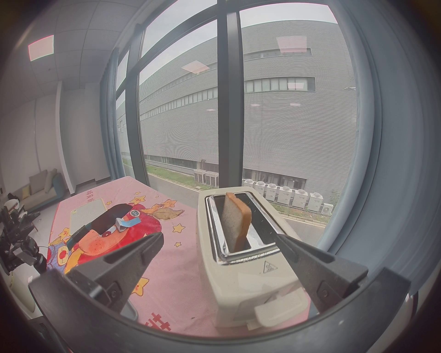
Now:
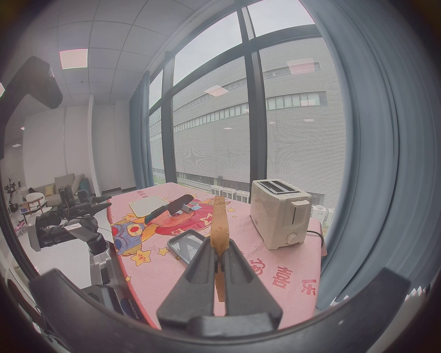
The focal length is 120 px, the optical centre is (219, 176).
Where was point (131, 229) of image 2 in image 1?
[60, 255]
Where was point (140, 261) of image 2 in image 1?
out of view
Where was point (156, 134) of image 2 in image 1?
[124, 118]
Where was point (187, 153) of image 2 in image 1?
[153, 138]
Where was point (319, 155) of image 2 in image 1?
[314, 145]
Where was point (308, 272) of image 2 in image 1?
out of view
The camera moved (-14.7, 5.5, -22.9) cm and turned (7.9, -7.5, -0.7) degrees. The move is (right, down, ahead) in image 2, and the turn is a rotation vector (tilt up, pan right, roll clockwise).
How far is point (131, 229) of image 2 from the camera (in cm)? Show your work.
Match in image 1: (60, 255)
Lens distortion: too large to triangulate
Estimated depth ≈ 40.0 cm
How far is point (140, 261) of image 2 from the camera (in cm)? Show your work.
Match in image 1: out of view, so can't triangulate
Estimated depth ≈ 26.3 cm
